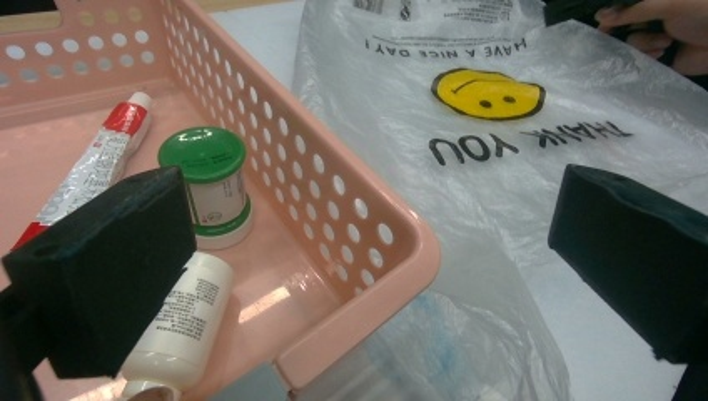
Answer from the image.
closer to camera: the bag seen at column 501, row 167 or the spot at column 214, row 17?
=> bag seen at column 501, row 167
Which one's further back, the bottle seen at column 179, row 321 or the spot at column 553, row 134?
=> spot at column 553, row 134
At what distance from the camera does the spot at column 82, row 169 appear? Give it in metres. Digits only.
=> 0.203
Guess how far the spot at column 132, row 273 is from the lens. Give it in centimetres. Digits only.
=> 6.2
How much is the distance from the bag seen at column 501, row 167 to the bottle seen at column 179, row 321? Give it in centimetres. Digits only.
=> 24.6
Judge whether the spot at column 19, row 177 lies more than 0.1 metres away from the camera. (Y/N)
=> Y
